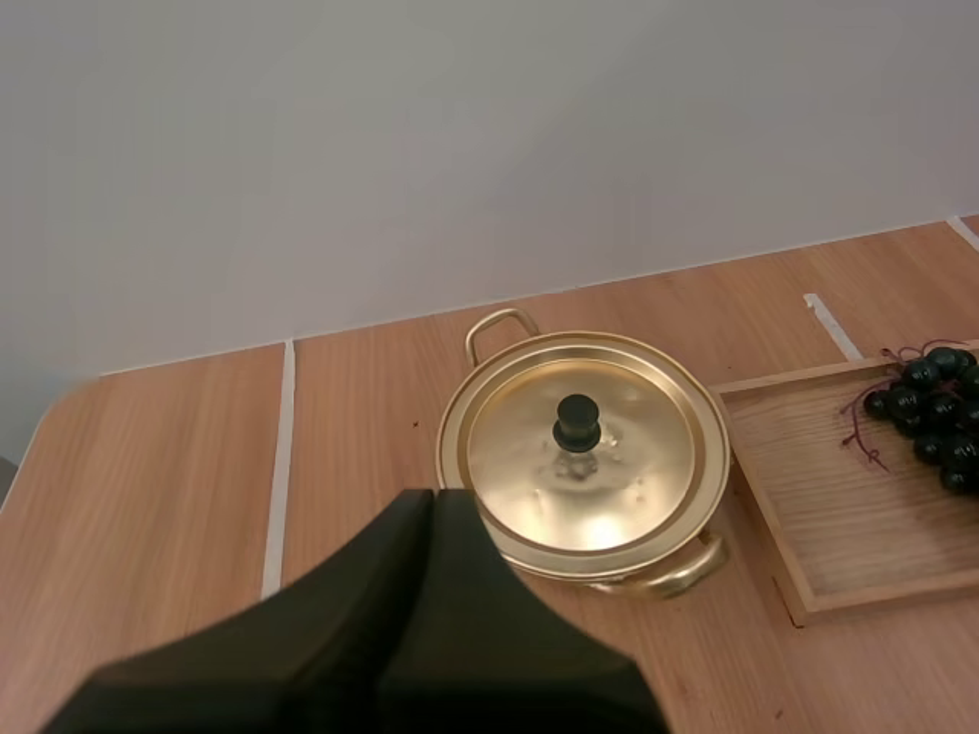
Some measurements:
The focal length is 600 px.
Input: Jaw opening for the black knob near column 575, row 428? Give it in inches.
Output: roughly 0.9 inches
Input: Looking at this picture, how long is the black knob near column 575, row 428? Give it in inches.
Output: roughly 1.3 inches
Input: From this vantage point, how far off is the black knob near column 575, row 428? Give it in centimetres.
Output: roughly 32.9 centimetres
